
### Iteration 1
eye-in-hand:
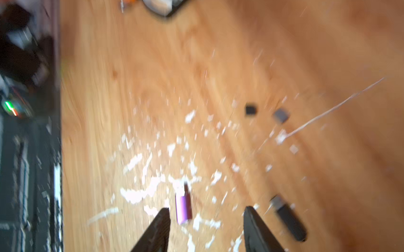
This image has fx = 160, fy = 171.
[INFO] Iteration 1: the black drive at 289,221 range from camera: 0.195 m

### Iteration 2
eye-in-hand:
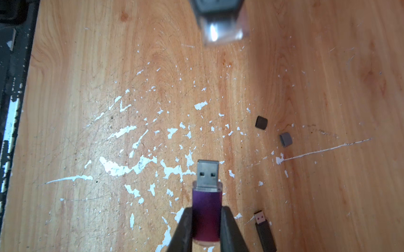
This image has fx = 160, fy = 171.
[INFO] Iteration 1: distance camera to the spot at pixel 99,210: 0.245 m

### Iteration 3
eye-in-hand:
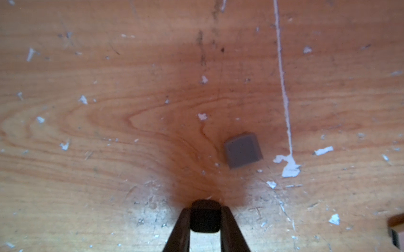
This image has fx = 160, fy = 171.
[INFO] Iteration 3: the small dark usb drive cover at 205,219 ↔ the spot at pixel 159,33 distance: 0.098 m
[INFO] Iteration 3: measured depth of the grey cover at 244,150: 0.085 m

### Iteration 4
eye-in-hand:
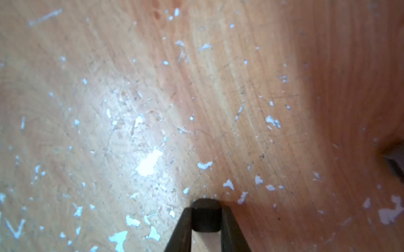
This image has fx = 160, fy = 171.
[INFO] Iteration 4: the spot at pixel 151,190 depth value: 0.101 m
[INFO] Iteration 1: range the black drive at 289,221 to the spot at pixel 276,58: 0.227 m
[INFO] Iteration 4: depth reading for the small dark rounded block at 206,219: 0.093 m
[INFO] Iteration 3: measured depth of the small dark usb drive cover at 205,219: 0.093 m
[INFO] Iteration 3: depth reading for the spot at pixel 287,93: 0.086 m
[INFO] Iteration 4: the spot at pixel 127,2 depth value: 0.085 m
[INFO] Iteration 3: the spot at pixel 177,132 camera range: 0.091 m
